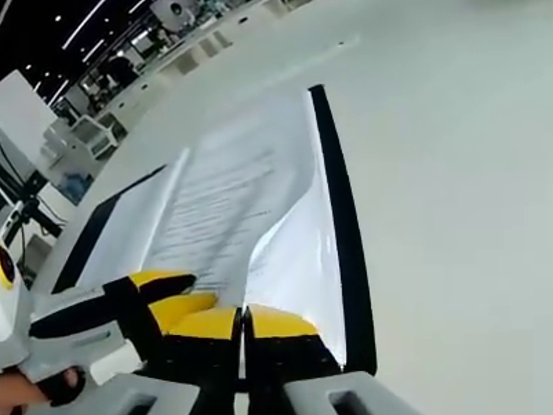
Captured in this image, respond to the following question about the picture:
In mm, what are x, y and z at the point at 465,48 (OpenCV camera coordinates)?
(210, -159, 228)

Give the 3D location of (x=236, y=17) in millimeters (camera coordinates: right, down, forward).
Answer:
(-278, -1512, 1948)

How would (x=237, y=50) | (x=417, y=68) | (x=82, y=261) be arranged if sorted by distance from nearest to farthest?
(x=417, y=68), (x=82, y=261), (x=237, y=50)

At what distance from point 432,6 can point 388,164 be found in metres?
0.36

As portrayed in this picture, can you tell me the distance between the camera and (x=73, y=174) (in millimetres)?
3348

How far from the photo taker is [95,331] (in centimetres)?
13.5

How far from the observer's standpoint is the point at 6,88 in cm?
276.8

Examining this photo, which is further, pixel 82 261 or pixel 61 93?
pixel 61 93

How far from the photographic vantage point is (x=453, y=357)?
4.01 inches

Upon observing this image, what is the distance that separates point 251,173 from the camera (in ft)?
0.89

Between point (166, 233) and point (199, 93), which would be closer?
point (166, 233)

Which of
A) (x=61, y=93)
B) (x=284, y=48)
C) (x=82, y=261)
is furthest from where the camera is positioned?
(x=61, y=93)

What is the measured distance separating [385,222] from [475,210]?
5.8 centimetres

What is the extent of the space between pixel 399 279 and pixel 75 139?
3.80m

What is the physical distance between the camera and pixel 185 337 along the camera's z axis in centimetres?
7.9

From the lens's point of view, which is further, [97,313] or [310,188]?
[310,188]

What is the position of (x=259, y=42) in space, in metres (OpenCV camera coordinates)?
(-0.034, -0.450, 0.704)

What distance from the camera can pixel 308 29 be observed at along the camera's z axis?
55.5 centimetres

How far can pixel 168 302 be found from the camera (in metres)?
0.17

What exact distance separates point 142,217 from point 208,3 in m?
5.95

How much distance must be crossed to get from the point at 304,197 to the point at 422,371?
0.14 metres

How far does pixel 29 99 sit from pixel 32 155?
0.99 m

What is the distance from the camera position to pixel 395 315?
0.13 m
